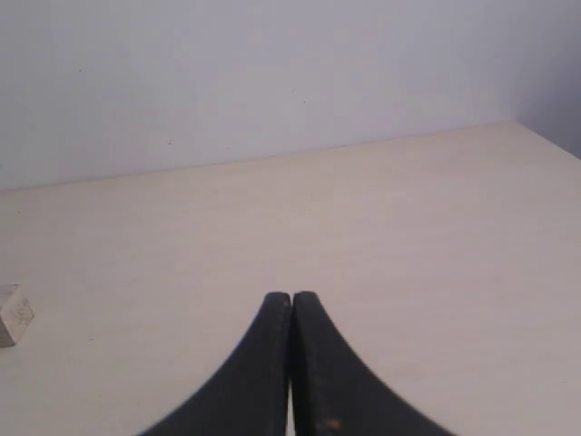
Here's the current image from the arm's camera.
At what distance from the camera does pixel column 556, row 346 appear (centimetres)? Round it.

Pixel column 556, row 346 sits about 33 centimetres away.

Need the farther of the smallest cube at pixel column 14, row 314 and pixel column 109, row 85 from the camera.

The farther one is pixel column 109, row 85.

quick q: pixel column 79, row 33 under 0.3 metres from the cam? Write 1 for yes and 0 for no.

0

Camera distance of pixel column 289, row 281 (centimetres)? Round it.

It's roughly 42 centimetres from the lens.

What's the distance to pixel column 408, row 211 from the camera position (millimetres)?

Estimated at 506 millimetres.

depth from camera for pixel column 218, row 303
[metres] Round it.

It's roughly 0.40 metres from the lens.

